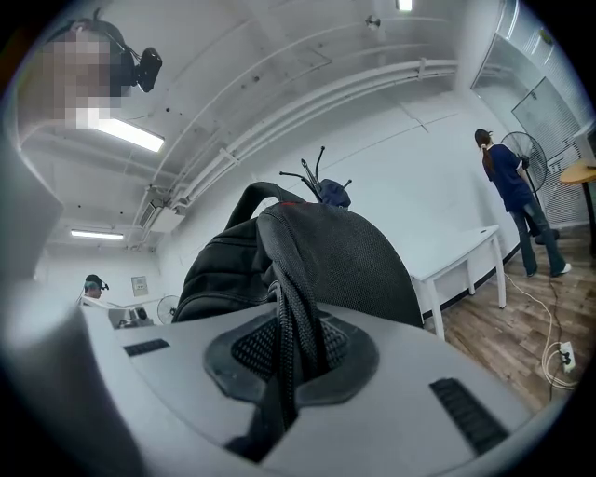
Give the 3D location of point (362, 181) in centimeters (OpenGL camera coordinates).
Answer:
(76.5, 63.3, -150.2)

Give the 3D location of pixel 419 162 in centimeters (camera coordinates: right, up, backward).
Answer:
(144.5, 86.1, -124.2)

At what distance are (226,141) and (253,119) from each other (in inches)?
23.14

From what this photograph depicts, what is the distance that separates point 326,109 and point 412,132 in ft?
3.747

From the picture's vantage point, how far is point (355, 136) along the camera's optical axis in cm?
155.2

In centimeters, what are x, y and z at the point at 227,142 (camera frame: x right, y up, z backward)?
(-121.3, 162.4, -204.3)

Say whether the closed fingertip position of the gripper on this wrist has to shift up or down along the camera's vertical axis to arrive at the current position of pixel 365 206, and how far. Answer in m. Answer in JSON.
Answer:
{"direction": "up", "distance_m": 0.379}

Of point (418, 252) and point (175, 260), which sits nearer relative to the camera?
point (418, 252)

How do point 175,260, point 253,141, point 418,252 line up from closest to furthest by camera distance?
point 418,252
point 253,141
point 175,260

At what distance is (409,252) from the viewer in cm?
127.6

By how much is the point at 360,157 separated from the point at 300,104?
3.085 ft

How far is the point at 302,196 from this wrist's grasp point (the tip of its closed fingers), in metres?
1.745

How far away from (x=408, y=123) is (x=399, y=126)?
6.15 inches

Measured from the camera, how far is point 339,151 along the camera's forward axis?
1.623 m

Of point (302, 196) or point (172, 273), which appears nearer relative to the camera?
point (302, 196)

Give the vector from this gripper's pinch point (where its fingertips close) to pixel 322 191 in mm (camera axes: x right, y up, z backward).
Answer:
(131, 269, -563)

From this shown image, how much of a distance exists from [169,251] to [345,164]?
4.520m

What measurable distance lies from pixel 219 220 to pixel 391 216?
2.583 m

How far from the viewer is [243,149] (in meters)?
1.623

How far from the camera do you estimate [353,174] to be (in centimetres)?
154.4

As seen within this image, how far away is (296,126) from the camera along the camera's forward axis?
4.884 feet

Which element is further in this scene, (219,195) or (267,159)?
(219,195)

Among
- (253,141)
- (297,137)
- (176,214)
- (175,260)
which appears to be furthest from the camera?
(175,260)

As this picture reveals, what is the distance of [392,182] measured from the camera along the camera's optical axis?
4.504 feet

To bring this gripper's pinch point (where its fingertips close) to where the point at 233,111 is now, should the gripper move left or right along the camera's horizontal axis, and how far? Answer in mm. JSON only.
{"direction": "left", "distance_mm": 1000}

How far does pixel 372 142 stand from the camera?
1465mm

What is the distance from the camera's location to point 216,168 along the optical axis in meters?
1.731
